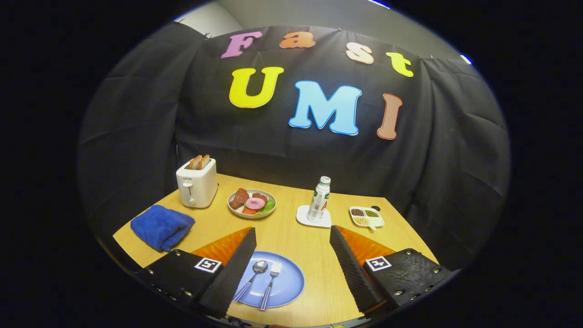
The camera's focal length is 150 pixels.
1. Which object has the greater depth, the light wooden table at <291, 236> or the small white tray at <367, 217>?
small white tray
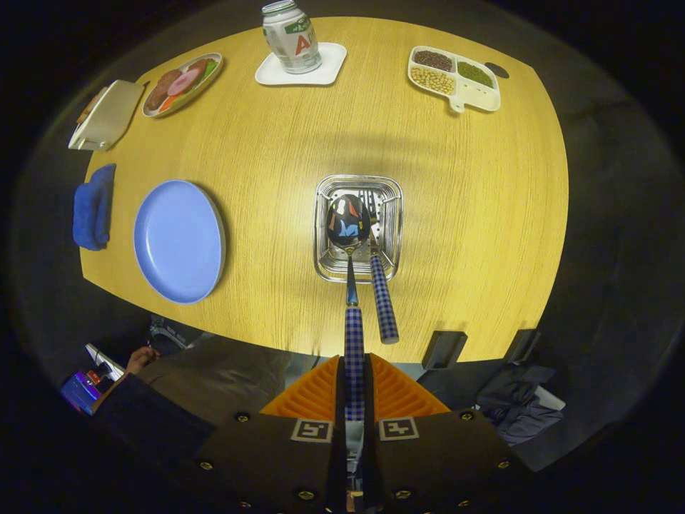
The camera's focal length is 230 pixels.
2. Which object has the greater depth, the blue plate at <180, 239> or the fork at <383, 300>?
blue plate
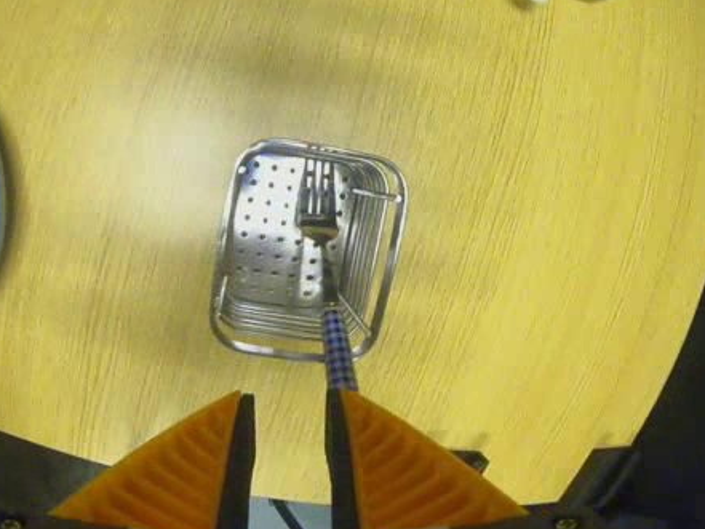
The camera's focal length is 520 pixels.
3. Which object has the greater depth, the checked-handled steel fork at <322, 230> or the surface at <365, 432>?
checked-handled steel fork at <322, 230>
